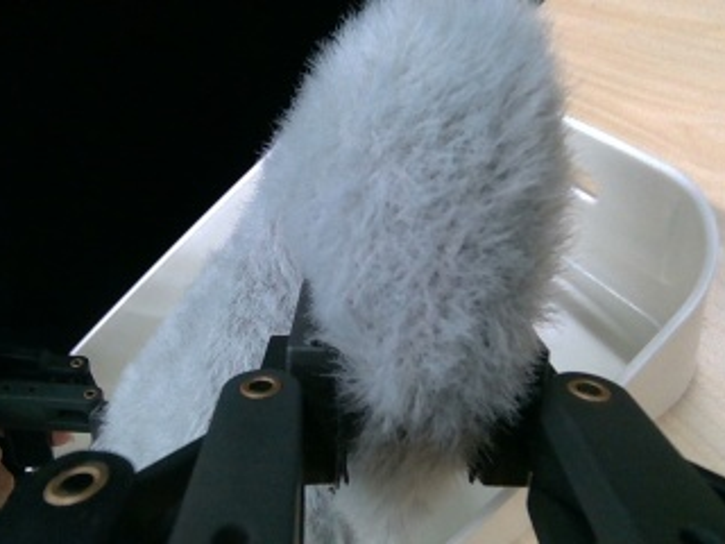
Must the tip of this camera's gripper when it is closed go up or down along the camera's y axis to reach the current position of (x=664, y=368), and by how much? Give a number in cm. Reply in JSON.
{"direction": "down", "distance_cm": 2.0}

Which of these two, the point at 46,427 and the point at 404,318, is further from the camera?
the point at 46,427

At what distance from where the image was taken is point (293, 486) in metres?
0.053

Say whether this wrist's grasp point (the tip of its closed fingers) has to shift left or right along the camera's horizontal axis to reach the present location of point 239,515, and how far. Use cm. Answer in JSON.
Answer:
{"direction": "left", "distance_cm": 1.7}

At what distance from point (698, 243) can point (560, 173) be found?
0.095m

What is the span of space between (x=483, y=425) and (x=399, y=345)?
18 mm

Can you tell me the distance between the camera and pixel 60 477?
0.057 metres

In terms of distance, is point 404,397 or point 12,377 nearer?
point 404,397

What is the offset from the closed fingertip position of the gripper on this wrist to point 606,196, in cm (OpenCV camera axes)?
(8.1, -3.6, 6.5)

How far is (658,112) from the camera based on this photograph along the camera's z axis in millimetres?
269

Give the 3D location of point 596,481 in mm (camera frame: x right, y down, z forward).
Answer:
(26, 23, 55)

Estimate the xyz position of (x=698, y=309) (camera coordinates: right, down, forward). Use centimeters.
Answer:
(8.8, 1.0, 13.1)

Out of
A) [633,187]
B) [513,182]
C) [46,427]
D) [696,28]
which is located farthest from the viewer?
[696,28]

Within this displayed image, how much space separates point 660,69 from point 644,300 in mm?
151

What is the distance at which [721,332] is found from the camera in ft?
0.668

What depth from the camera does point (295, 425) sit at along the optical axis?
64 millimetres

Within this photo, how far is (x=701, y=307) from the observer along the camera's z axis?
13.2cm

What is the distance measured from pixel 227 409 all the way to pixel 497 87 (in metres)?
0.059

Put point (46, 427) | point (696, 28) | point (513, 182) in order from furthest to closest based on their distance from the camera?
point (696, 28) → point (46, 427) → point (513, 182)

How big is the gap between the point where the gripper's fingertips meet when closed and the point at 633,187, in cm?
10.1

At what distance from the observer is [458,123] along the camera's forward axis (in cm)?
7.2

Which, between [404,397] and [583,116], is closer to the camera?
[404,397]

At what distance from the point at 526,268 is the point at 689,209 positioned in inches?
3.87

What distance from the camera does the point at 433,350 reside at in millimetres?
71

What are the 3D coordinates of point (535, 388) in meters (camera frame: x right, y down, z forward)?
(0.027, 0.018, 0.076)

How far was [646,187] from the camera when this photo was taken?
154 mm
